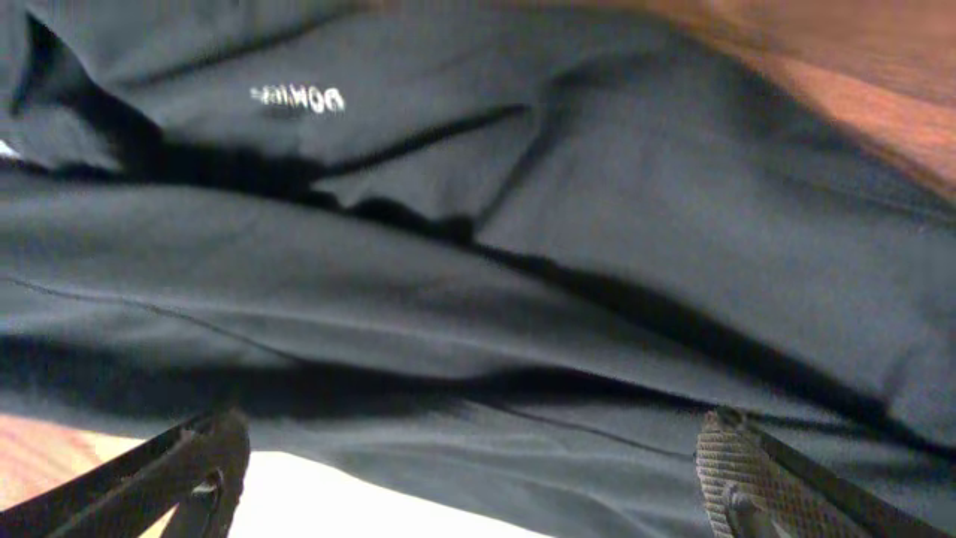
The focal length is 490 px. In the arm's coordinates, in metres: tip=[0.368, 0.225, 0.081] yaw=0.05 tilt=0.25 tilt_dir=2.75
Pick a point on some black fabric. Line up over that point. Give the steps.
Black fabric: pixel (565, 247)
Going straight down, the gripper lands at: (531, 285)
Offset right in the image ≈ 0.012 m
Offset up in the image ≈ 0.014 m
Image right, in the arm's axes = (cos(yaw), sin(yaw)) = (cos(0.05), sin(0.05)) = (0.999, 0.050)
Image up, in the arm's axes = (-sin(yaw), cos(yaw)) = (-0.050, 0.999)
Move = offset right * image right + offset up * image up = 0.012 * (0.999, 0.050) + 0.014 * (-0.050, 0.999) = (0.011, 0.015) m
New position = tip + move = (0.368, 0.225) + (0.011, 0.015) = (0.379, 0.240) m
Length of the move = sqrt(0.011^2 + 0.015^2) = 0.019 m
Already lined up (within 0.02 m)? 0.019 < 0.02, so yes
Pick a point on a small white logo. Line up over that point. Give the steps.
Small white logo: pixel (293, 96)
Going straight down, the gripper lands at: (531, 285)
Offset right in the image ≈ -0.094 m
Offset up in the image ≈ 0.067 m
Image right, in the arm's axes = (cos(yaw), sin(yaw)) = (cos(0.05), sin(0.05)) = (0.999, 0.050)
Image up, in the arm's axes = (-sin(yaw), cos(yaw)) = (-0.050, 0.999)
Move = offset right * image right + offset up * image up = -0.094 * (0.999, 0.050) + 0.067 * (-0.050, 0.999) = (-0.097, 0.062) m
New position = tip + move = (0.368, 0.225) + (-0.097, 0.062) = (0.271, 0.287) m
Length of the move = sqrt((-0.097)^2 + 0.062^2) = 0.115 m
Already lined up (within 0.02 m)? 0.115 >= 0.02, so no
